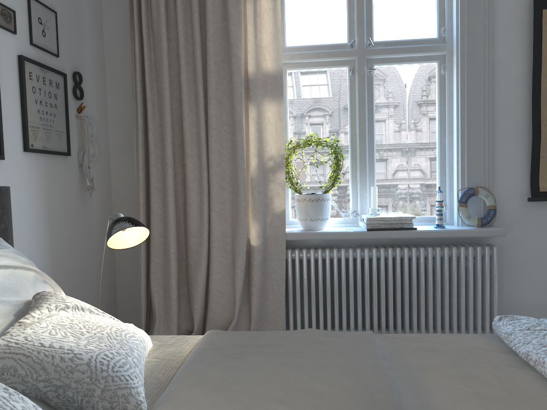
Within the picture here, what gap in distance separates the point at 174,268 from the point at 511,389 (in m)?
1.85

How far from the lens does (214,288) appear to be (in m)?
2.59

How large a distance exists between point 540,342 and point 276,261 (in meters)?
1.58

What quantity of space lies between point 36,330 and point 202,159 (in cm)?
164

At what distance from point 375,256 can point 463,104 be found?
38.9 inches

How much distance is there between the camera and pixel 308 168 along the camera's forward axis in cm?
291

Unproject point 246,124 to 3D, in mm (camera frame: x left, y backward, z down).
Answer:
(150, -2629, -498)

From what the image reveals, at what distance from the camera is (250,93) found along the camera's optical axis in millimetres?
2538

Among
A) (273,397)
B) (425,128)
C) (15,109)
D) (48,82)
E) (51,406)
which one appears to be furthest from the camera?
(425,128)

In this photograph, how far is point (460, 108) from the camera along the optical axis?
267 centimetres

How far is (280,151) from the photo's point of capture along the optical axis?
2587 millimetres

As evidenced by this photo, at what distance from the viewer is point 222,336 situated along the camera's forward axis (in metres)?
1.45

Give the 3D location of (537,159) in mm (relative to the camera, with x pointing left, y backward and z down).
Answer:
(-1468, -2632, -299)

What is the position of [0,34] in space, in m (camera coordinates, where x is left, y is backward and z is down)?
(1.12, -1.94, -0.73)

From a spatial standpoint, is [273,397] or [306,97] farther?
[306,97]

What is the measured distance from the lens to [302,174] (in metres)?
2.92

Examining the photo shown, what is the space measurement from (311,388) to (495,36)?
245cm

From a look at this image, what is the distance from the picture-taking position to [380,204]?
9.47 ft

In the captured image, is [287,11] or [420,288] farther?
[287,11]

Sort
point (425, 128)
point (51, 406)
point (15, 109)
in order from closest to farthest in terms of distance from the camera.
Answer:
point (51, 406) → point (15, 109) → point (425, 128)

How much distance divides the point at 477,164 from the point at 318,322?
4.25 feet

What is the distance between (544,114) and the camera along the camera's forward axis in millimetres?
2600

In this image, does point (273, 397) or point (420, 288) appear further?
point (420, 288)
